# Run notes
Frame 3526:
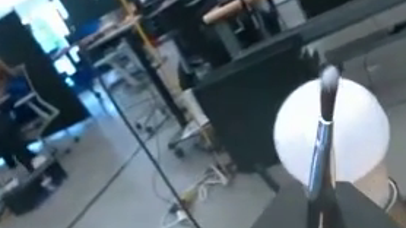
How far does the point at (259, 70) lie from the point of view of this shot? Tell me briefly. About 2.28 m.
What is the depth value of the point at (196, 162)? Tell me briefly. Roughly 3.04 m from the viewpoint.
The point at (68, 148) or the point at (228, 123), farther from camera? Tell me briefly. The point at (68, 148).
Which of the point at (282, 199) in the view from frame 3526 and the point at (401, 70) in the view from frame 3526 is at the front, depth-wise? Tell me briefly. The point at (282, 199) in the view from frame 3526 is nearer.
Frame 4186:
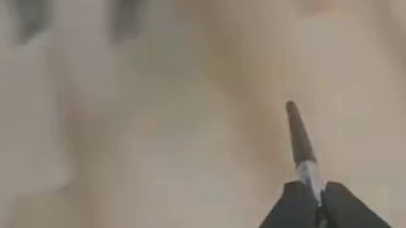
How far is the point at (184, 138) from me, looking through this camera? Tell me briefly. It's about 0.33 m away.
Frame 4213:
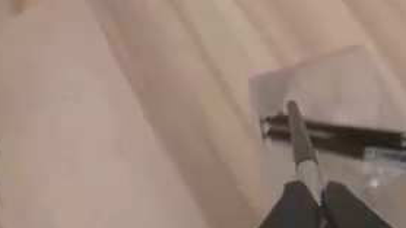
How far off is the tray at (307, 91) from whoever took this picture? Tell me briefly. Around 0.29 m.
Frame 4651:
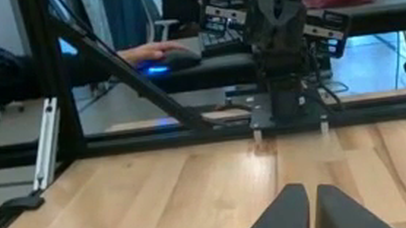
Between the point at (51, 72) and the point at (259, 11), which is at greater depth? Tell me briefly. The point at (51, 72) is further.
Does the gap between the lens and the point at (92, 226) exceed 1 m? No
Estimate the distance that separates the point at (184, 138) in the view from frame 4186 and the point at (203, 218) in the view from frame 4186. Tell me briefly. About 0.06 m.
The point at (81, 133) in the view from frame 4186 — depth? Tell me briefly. Close to 0.33 m.
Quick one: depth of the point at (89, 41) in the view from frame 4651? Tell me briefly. I'd say 0.76 m.
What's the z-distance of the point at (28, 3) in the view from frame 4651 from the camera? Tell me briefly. Roughly 0.74 m.
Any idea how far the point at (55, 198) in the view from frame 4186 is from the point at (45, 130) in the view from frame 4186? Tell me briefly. roughly 0.05 m
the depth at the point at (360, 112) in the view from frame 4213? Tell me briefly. That's 0.28 m.
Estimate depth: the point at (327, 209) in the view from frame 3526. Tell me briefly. That's 0.09 m.
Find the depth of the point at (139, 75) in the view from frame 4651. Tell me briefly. 0.76 m, roughly.
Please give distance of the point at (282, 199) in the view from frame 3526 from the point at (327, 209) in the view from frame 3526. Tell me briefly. Estimated: 0.01 m.
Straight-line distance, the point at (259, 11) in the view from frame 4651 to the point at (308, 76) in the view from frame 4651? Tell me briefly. Estimated: 0.23 m.
